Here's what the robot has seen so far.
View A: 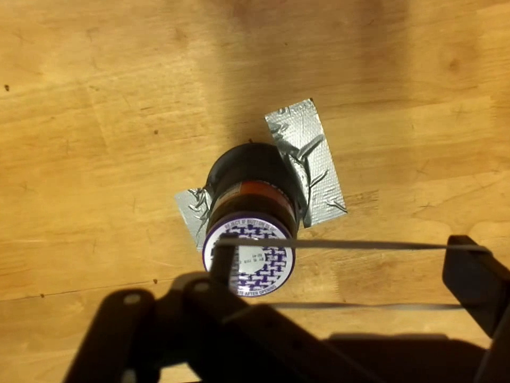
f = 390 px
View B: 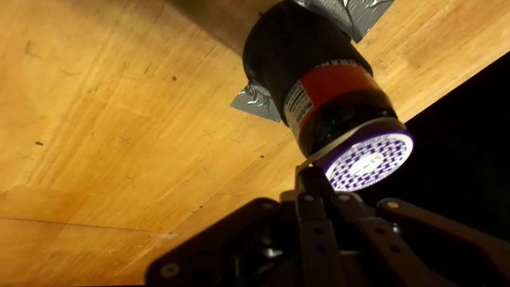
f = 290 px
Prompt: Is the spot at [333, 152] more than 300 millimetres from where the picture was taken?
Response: No

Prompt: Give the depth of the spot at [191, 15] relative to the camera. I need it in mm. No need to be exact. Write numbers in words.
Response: Two hundred twenty-five millimetres

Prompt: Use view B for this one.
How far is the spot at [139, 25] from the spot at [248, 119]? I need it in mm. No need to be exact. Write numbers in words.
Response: One hundred forty-nine millimetres

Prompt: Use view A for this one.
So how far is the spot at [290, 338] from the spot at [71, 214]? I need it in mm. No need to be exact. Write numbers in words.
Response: Three hundred ninety-one millimetres

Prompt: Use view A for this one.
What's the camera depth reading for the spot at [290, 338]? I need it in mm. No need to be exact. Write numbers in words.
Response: Eighty-five millimetres

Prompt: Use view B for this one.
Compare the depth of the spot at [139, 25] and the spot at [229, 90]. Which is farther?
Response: The spot at [229, 90]

